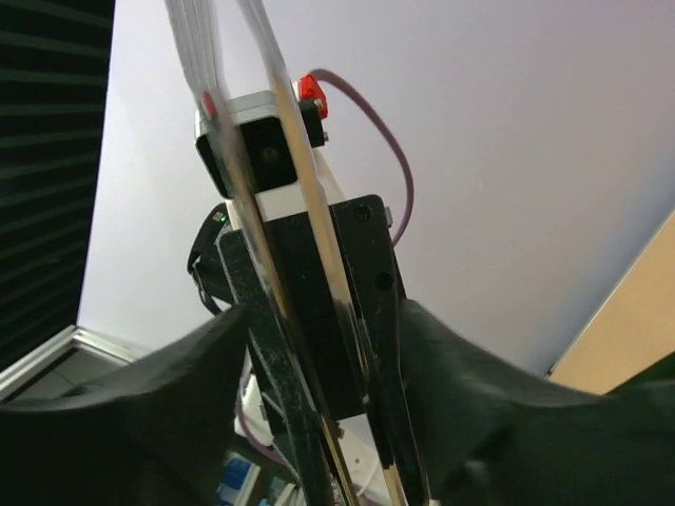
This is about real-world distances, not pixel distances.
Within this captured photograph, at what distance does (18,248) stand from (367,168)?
2.395 meters

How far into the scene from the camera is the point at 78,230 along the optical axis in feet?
8.710

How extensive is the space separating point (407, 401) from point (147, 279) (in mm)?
839

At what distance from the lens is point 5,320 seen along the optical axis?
235.8 centimetres

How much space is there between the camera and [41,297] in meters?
2.569

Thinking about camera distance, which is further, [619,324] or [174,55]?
[174,55]

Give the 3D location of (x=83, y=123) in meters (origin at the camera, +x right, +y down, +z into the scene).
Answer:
(-1.438, -0.744, 2.320)

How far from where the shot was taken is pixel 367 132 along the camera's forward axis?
66.9cm

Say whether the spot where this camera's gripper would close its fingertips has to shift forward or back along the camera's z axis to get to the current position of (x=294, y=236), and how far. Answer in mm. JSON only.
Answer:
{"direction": "forward", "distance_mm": 29}

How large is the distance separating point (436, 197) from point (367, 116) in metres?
0.172

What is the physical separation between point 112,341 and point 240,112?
0.931m

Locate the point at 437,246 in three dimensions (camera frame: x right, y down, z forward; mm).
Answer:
(169, -17, 722)

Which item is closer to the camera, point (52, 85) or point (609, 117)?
point (609, 117)

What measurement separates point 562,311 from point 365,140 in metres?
0.452

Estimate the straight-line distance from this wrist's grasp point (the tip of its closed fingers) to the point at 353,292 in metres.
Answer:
0.026

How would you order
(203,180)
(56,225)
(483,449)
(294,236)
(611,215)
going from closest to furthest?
(483,449) < (294,236) < (611,215) < (203,180) < (56,225)

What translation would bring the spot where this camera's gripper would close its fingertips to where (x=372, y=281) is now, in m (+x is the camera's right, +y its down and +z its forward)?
(0.019, -0.009, 0.019)

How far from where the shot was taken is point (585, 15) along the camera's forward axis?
0.555 m

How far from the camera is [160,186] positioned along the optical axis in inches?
30.16

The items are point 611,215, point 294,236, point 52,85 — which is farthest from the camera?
point 52,85

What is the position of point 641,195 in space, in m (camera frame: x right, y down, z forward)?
(0.460, -0.092, 0.627)

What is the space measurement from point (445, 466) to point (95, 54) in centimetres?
270.7

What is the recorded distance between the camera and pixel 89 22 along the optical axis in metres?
2.057

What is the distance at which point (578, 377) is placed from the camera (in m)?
0.647

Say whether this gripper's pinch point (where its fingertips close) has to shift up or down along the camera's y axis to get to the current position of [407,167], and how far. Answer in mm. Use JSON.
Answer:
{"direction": "up", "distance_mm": 163}

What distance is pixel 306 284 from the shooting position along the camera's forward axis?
0.174 metres

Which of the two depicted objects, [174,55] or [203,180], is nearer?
[174,55]
